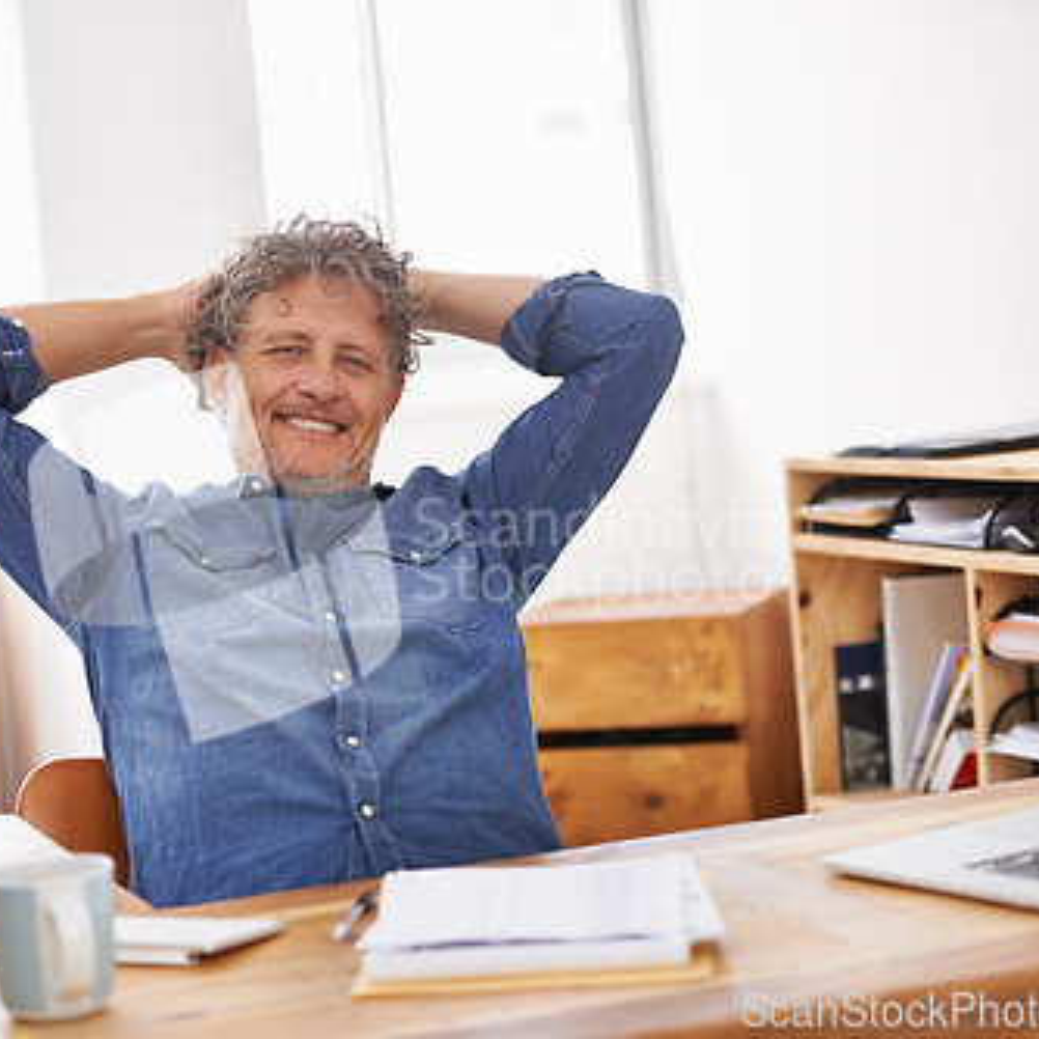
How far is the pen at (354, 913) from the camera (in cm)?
113.9
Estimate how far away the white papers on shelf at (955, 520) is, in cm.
272.7
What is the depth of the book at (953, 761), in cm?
280.9
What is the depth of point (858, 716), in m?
3.19
